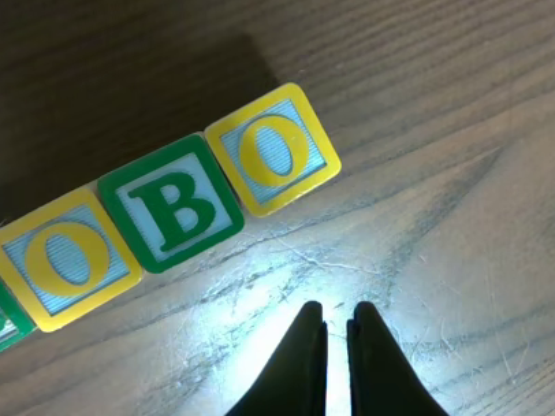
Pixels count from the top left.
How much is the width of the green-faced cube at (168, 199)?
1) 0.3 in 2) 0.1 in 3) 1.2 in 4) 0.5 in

3)

